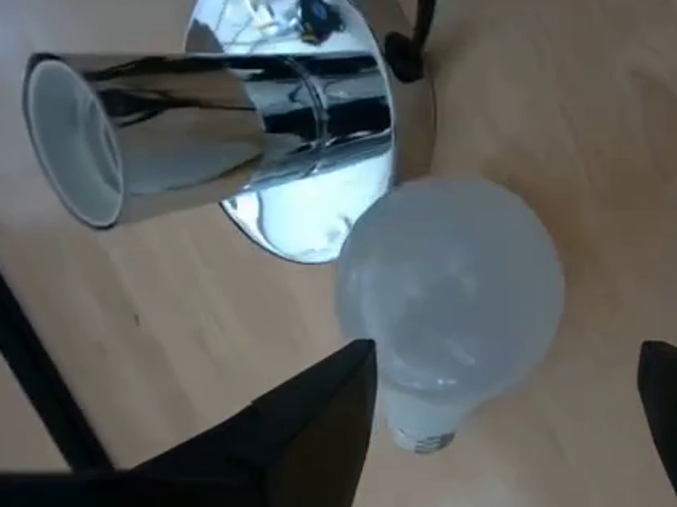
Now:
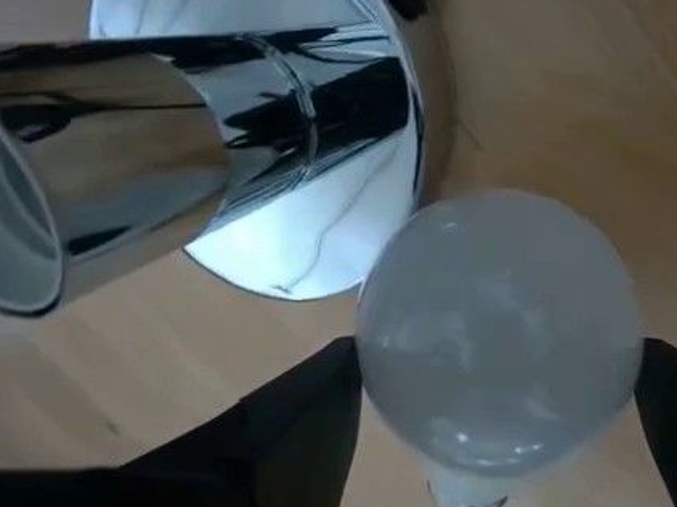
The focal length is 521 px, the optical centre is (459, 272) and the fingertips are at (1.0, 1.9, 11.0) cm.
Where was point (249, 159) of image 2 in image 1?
[280, 141]
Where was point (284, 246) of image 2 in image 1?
[291, 219]
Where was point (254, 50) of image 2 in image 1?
[295, 73]
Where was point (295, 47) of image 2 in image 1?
[323, 76]
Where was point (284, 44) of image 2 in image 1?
[317, 72]
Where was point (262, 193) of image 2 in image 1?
[284, 174]
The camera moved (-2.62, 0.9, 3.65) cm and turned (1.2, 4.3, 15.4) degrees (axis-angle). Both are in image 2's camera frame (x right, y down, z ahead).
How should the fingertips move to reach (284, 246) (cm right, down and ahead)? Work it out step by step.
Match in image 1: (291, 219)
Lens distortion: small
Corrected for the turn = (291, 219) rotated by (-1.2, -4.3, -15.4) degrees = (240, 282)
Disparity in x = 240 - 284 = -44 px
Pixels from centre = 240 - 459 = -219 px
Depth = (focal length * move right - pixels from centre * move ahead) / disparity = (521 * (-2.62) - (-219) * 3.65) / (-44) = (-1365.02 - (-799.35)) / (-44) = -565.67 / (-44) = 12.9 cm
Right of the camera = (x - centre x) * depth / focal length = (284 - 459) * 12.9 / 521 = -4.3 cm
Down from the camera = (y - centre y) * depth / focal length = (246 - 272) * 12.9 / 521 = -0.6 cm
From the fingertips = (right, down, depth) - fingertips = (-4.3, -0.6, 12.9) - (1.0, 1.9, 11.0) = (-5.3, -2.5, 1.9) cm
Between the fingers? no
